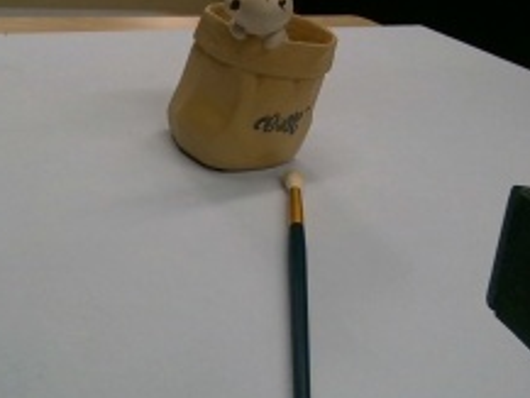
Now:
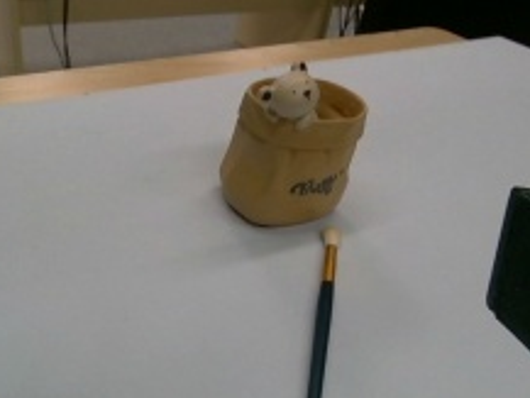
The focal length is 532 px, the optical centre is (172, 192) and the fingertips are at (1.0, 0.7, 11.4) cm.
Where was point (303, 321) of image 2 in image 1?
[275, 270]
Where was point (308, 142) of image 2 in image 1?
[277, 68]
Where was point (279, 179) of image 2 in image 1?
[242, 111]
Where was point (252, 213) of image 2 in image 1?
[208, 155]
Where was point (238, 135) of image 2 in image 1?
[193, 63]
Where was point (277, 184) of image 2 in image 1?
[239, 118]
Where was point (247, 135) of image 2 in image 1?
[207, 60]
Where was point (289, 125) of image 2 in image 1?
[257, 44]
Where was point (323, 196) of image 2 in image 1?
[287, 136]
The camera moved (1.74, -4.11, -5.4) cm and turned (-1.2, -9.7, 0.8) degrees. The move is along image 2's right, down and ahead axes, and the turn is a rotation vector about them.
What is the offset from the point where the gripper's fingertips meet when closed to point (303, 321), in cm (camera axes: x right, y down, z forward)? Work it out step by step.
Same point in image 1: (275, 270)
Lens distortion: small
Without the rotation = (275, 270) rotated by (1.2, 9.7, -0.8) degrees = (373, 260)
Parallax in x = 373 - 303 = 70 px
Pixels from centre = 373 - 172 = 201 px
Depth = (focal length × move right - pixels from centre × move ahead) / parallax = (532 × 1.74 - 201 × (-5.4)) / 70 = (925.68 - (-1085.4)) / 70 = 2011.08 / 70 = 28.7 cm
Right of the camera = (x - centre x) × depth / focal length = (303 - 172) × 28.7 / 532 = 7.1 cm
Down from the camera = (y - centre y) × depth / focal length = (321 - 192) × 28.7 / 532 = 7.0 cm
Offset = (right, down, depth) - fingertips = (7.1, 7.0, 28.7) - (1.0, 0.7, 11.4) = (6.1, 6.3, 17.3) cm
Between the fingers? no
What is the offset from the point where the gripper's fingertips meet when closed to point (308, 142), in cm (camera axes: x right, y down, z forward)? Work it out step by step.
Same point in image 1: (277, 68)
Lens distortion: small
Without the rotation = (277, 68) rotated by (1.2, 9.7, -0.8) degrees = (374, 47)
Parallax in y = 47 - 142 = -95 px
Pixels from centre = 47 - 192 = -145 px
Depth = (focal length × move down - pixels from centre × move ahead) / parallax = (532 × (-4.11) - (-145) × (-5.4)) / (-95) = (-2186.52 - 783) / (-95) = -2969.52 / (-95) = 31.3 cm
Right of the camera = (x - centre x) × depth / focal length = (308 - 172) × 31.3 / 532 = 8.0 cm
Down from the camera = (y - centre y) × depth / focal length = (142 - 192) × 31.3 / 532 = -2.9 cm
Offset = (right, down, depth) - fingertips = (8.0, -2.9, 31.3) - (1.0, 0.7, 11.4) = (7.0, -3.6, 19.9) cm
Between the fingers? no
